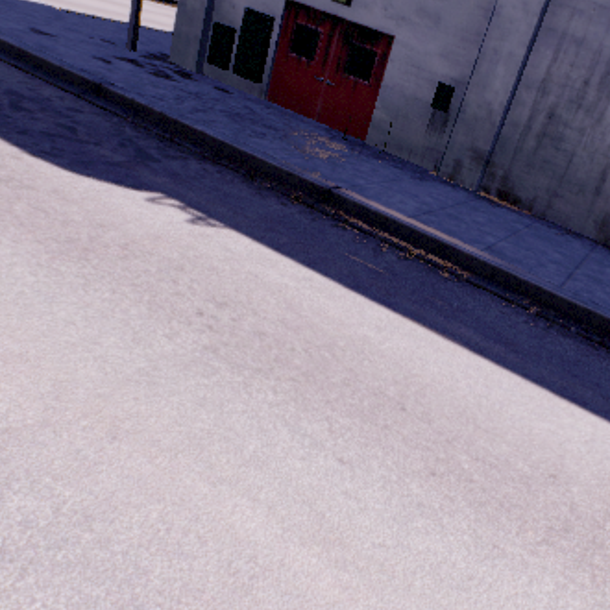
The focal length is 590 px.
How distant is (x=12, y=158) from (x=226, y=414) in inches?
199

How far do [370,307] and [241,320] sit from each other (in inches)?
61.1

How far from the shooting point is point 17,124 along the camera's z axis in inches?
347

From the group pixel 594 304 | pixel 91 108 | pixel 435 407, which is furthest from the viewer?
pixel 91 108

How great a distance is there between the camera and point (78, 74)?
1157 centimetres

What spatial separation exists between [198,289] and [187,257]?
680mm

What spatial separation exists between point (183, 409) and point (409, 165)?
9920 millimetres

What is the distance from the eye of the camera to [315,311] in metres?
5.95

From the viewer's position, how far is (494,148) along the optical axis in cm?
1203

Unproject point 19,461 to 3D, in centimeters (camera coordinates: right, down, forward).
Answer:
(-148, 84, 352)

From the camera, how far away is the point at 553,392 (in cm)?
560

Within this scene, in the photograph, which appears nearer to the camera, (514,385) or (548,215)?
(514,385)

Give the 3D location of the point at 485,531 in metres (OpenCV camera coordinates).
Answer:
(1.19, 1.47, 3.71)

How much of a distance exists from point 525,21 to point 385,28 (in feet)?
10.5

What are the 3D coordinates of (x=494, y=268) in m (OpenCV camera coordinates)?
(2.69, -0.51, 7.96)

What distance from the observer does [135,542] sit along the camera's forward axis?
125 inches

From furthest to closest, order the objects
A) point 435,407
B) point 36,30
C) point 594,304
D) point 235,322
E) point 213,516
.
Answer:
point 36,30 > point 594,304 > point 235,322 > point 435,407 > point 213,516

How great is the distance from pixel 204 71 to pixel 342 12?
14.0 feet

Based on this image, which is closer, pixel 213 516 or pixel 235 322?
pixel 213 516

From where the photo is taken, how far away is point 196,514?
341 centimetres

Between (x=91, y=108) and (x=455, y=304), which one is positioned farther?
(x=91, y=108)

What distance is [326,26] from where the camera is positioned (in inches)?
540

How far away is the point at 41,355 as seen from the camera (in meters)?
4.39
